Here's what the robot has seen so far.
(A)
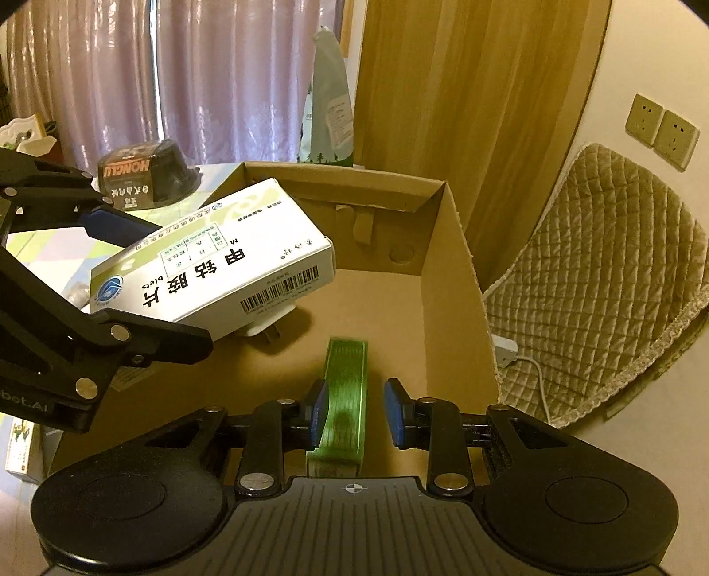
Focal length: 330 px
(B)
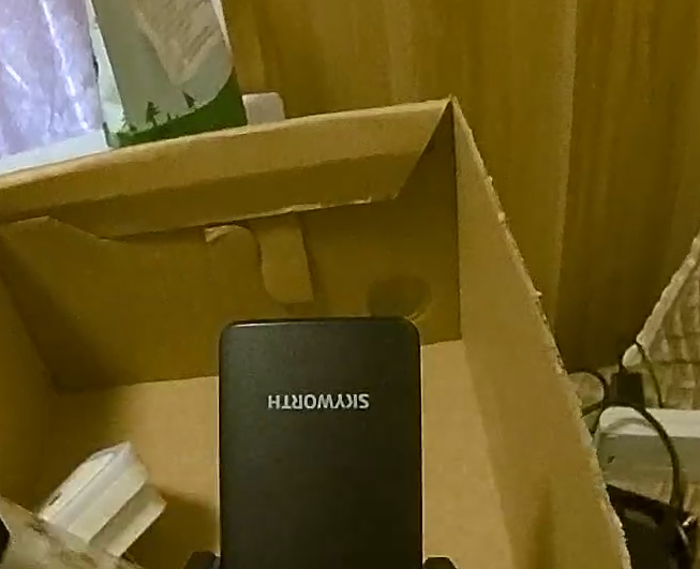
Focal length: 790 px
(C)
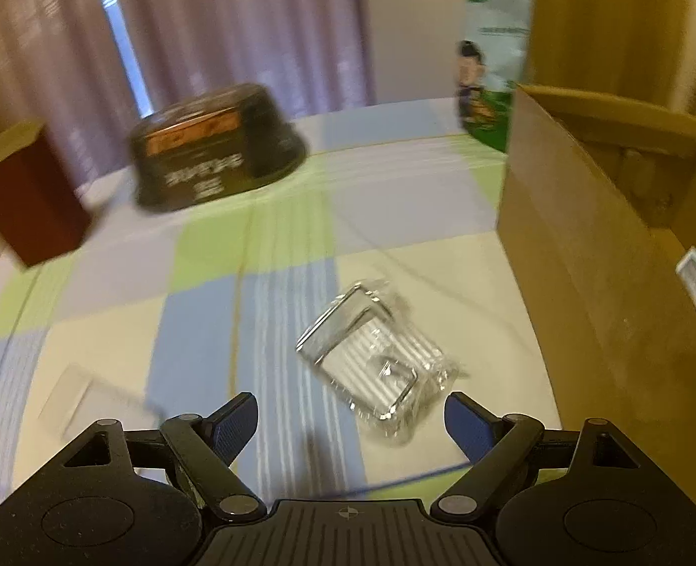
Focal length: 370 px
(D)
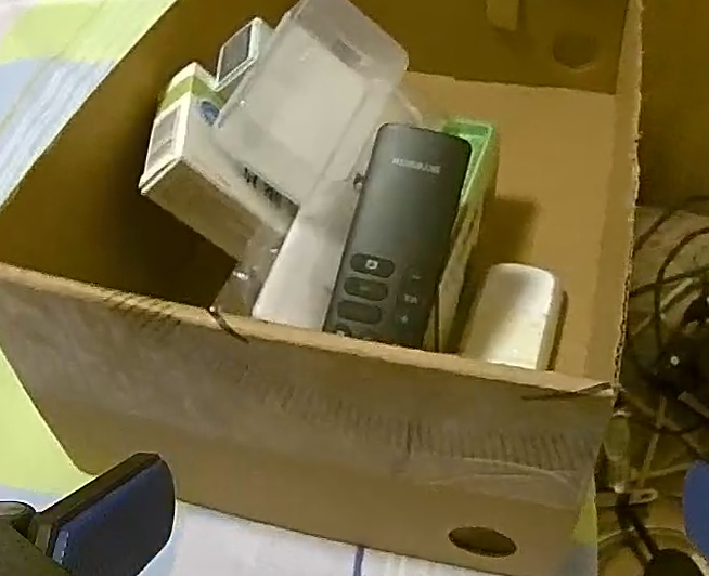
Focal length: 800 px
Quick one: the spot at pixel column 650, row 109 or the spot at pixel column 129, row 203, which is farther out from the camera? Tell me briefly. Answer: The spot at pixel column 650, row 109 is further.
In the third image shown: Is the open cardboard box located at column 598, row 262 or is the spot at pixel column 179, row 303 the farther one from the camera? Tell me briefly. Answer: The spot at pixel column 179, row 303, by depth.
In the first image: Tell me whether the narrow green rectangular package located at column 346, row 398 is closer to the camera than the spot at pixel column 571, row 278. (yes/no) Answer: yes
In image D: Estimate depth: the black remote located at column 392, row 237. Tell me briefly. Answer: Estimated at 0.315 m.
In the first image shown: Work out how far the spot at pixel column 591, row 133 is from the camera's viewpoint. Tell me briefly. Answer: About 0.508 m from the camera.
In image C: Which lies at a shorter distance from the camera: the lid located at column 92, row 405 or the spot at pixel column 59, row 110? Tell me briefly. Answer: The lid located at column 92, row 405, it seems.
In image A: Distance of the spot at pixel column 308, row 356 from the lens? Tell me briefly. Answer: Estimated at 0.307 m.
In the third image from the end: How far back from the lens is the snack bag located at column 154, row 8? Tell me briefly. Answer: It's roughly 0.410 m from the lens.
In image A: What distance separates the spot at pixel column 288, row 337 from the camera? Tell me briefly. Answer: Roughly 0.318 m from the viewpoint.
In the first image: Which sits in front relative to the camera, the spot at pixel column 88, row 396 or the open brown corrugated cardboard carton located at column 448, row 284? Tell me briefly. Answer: The spot at pixel column 88, row 396, I think.
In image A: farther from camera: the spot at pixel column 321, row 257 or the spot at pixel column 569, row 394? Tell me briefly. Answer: The farther one is the spot at pixel column 569, row 394.
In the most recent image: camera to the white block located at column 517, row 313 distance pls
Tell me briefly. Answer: 0.360 m, roughly.
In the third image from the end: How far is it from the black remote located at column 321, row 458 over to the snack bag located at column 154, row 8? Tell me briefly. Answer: Roughly 0.343 m.
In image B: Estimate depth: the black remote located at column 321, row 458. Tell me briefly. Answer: Roughly 0.136 m.
